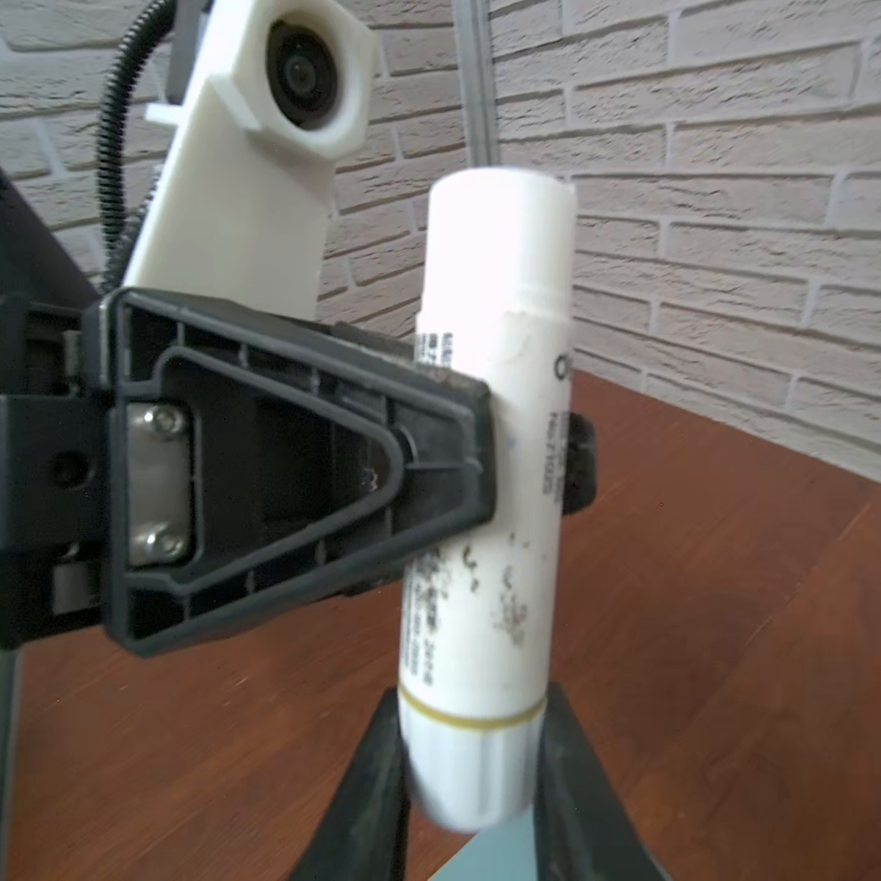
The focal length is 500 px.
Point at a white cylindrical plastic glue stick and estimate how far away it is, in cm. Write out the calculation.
Position in the image: (496, 295)
Edges: (470, 831), (502, 168)
Size in pixels = sqrt((502 - 470)^2 + (831 - 168)^2) = 664 px
Actual size: about 8.6 cm
Distance from the camera = focal length * actual size / size in pixels = 500 * 8.6 / 664 = 6.5 cm
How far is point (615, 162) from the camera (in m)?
0.611
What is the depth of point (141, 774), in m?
0.335
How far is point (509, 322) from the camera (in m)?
0.067
